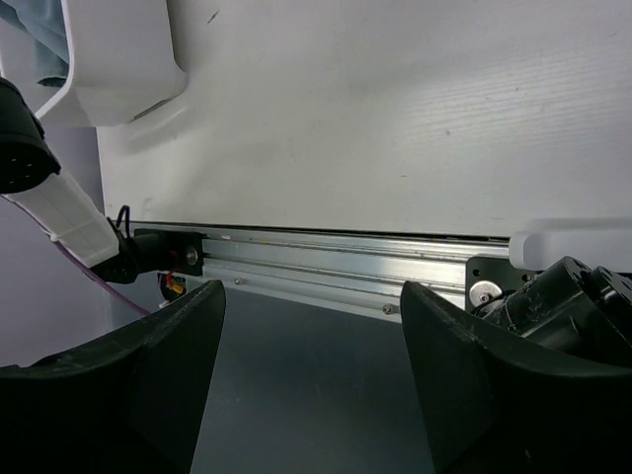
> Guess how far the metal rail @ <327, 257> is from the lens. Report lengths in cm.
Approx. 45.7 centimeters
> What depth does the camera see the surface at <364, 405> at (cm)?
Approx. 45.0 centimeters
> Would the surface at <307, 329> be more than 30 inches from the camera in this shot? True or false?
False
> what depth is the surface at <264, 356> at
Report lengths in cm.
Approx. 55.2 centimeters
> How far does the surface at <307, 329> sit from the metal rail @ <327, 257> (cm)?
Approx. 10.2 centimeters
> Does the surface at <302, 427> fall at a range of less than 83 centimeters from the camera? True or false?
True
